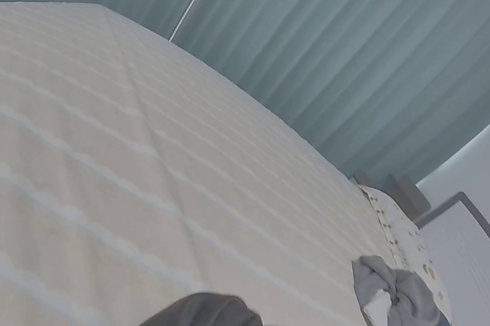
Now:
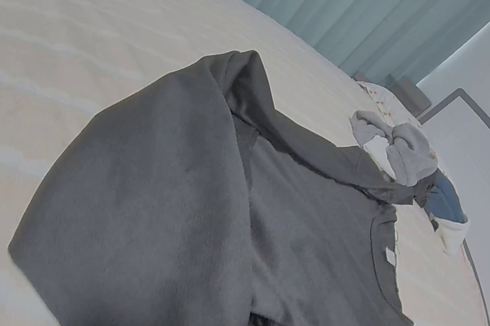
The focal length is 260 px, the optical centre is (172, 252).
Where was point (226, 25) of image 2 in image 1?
[232, 152]
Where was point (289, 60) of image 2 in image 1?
[296, 190]
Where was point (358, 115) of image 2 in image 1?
[362, 260]
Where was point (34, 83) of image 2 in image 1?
out of view
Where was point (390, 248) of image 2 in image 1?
out of view
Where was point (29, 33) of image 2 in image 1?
out of view
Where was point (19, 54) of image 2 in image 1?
out of view
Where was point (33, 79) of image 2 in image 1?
out of view
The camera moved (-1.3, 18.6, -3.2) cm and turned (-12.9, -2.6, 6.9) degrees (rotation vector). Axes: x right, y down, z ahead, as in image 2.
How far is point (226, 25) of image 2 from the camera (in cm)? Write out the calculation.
In image 1: (232, 152)
Lens distortion: too large to triangulate
Depth ~ 43.8 cm
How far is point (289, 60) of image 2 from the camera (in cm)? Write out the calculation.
In image 1: (296, 190)
Lens distortion: too large to triangulate
Depth ~ 51.7 cm
